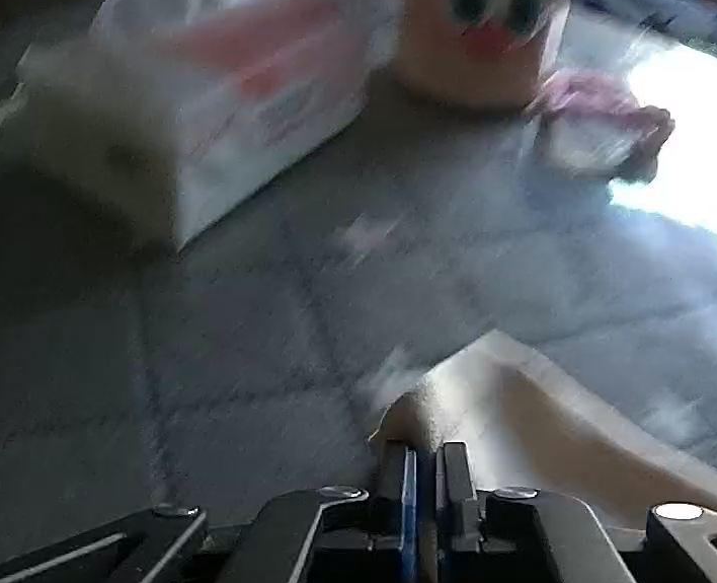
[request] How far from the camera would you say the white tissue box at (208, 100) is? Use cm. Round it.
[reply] 25
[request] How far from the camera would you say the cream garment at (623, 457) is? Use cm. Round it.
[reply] 19
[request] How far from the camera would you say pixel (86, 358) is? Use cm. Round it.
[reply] 23
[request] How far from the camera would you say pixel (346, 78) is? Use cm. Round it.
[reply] 32
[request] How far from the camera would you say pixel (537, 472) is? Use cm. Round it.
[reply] 18
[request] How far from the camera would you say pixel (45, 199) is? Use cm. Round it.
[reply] 28
